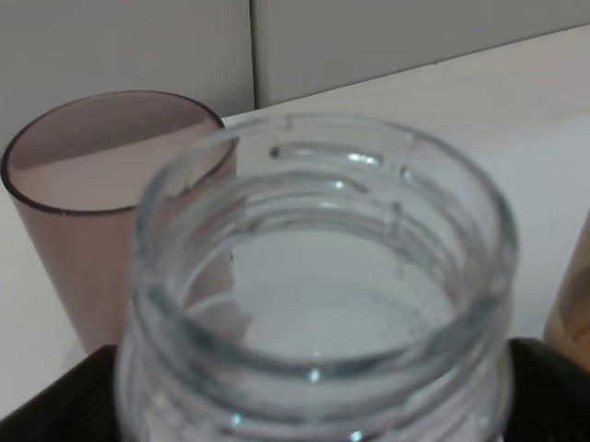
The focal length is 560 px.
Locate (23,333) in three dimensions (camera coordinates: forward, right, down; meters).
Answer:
(0.214, -0.102, 0.044)

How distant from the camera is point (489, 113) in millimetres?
356

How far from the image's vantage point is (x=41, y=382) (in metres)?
0.197

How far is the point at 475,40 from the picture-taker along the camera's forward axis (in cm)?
44.4

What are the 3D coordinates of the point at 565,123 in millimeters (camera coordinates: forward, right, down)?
(348, 167, -58)

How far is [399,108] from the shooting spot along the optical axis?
36.1 cm

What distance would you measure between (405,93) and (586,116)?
11.3 cm

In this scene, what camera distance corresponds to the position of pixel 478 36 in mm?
443

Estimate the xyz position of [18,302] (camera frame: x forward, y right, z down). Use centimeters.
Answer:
(22.7, -11.0, 3.4)

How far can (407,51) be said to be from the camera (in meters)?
0.418

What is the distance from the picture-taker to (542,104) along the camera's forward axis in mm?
367

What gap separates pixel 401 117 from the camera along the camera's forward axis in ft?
1.153

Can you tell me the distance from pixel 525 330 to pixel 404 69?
0.257 metres

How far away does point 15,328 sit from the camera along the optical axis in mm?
216
